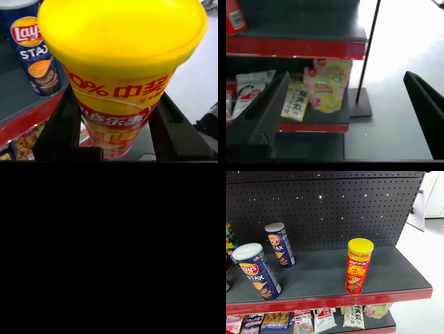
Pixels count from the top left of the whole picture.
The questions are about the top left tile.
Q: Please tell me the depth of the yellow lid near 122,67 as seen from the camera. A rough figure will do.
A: Relative to the camera, the yellow lid near 122,67 sits at a depth of 44mm.
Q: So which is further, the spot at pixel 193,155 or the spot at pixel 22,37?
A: Of the spot at pixel 193,155 and the spot at pixel 22,37, the more remote from the camera is the spot at pixel 22,37.
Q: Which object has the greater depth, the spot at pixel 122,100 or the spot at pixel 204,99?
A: Of the spot at pixel 122,100 and the spot at pixel 204,99, the camera is farther from the spot at pixel 204,99.
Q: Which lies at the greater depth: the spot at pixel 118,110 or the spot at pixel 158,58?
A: In this photo, of the spot at pixel 118,110 and the spot at pixel 158,58, the more distant one is the spot at pixel 118,110.
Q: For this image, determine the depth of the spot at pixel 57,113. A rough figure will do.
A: Measured from the camera, the spot at pixel 57,113 is 80mm away.
